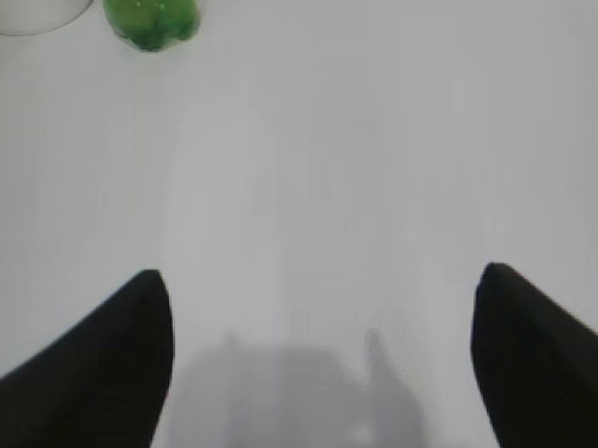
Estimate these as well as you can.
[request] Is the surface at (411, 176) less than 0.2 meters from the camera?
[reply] no
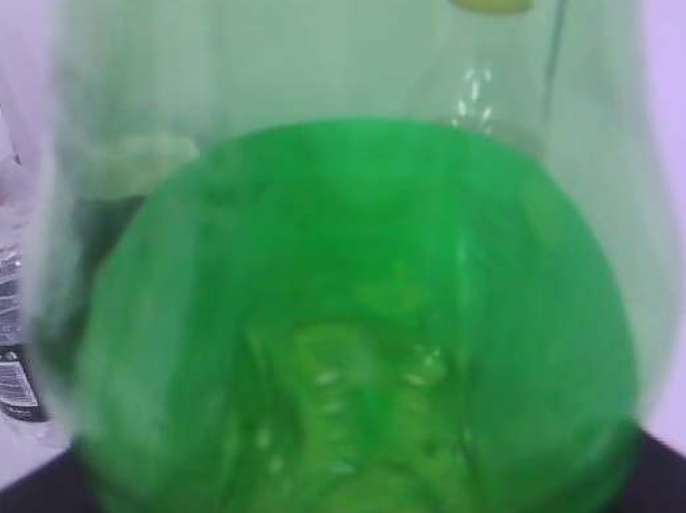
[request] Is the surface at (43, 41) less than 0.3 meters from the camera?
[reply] no
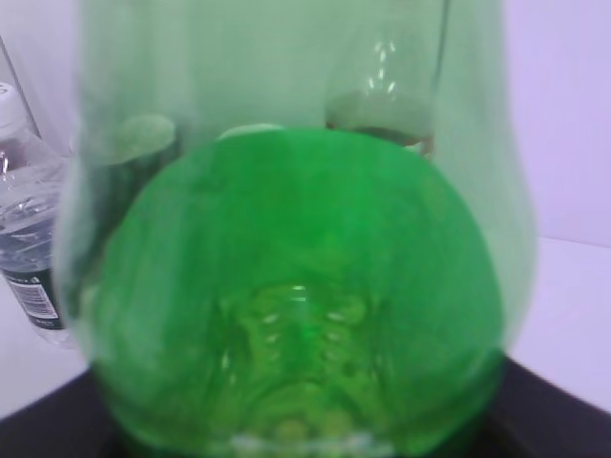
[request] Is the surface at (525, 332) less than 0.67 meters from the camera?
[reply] yes
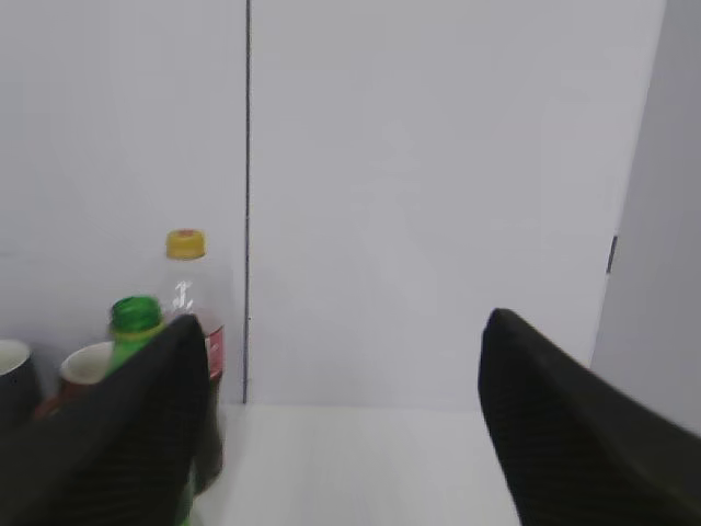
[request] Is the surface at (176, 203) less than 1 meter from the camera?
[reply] yes
